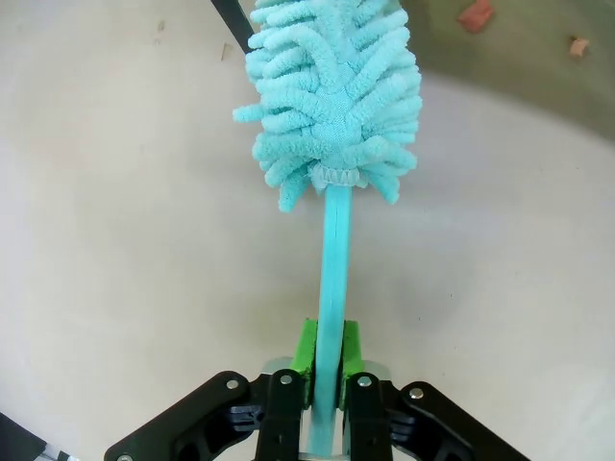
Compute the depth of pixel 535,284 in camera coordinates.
7.5in

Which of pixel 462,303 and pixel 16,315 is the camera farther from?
Pixel 16,315

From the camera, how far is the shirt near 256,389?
I don't see the shirt anywhere in the frame.

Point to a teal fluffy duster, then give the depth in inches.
332,96, 4.1in

